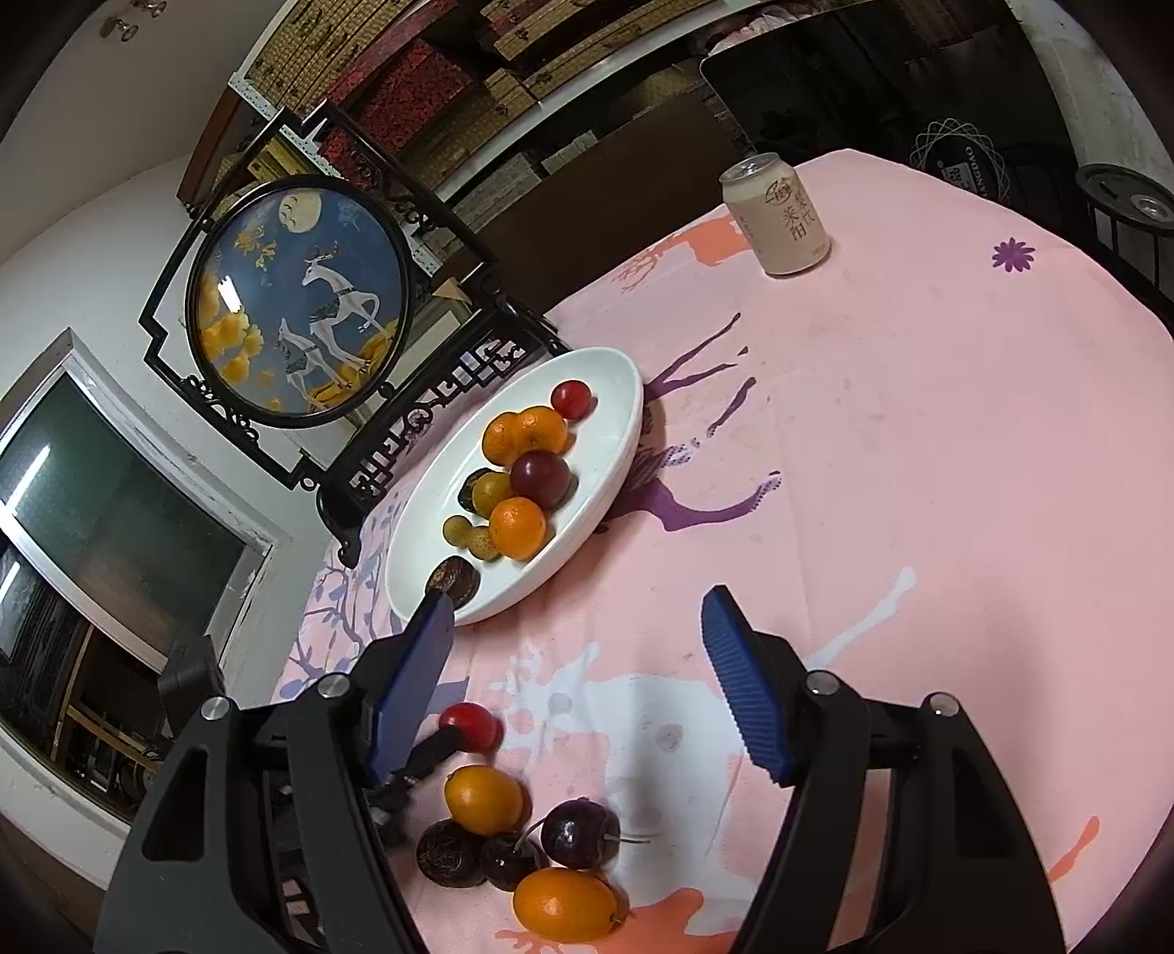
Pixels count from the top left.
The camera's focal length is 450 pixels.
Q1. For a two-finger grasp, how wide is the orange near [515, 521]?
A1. About 35 millimetres

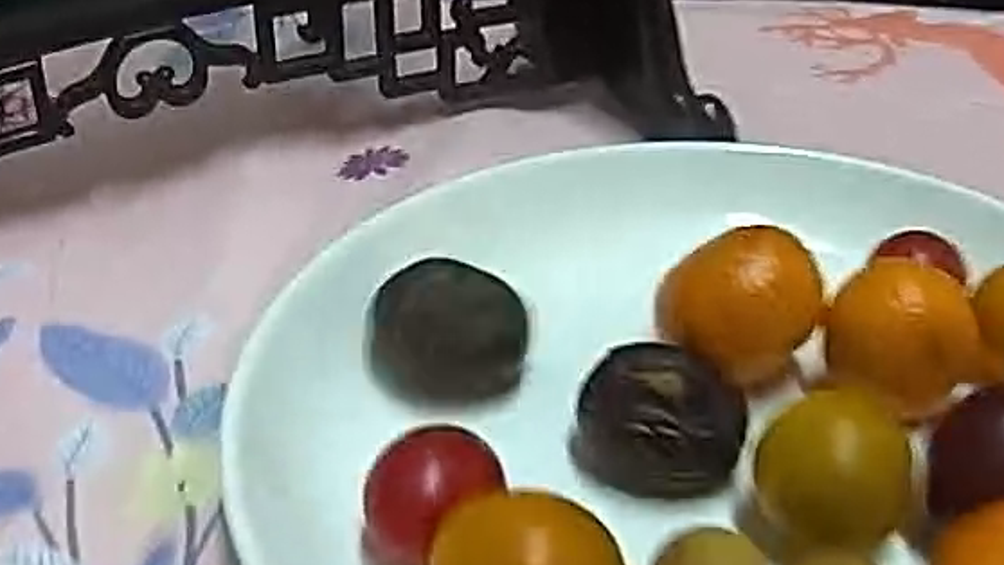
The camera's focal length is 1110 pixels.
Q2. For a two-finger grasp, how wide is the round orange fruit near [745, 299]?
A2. About 35 millimetres

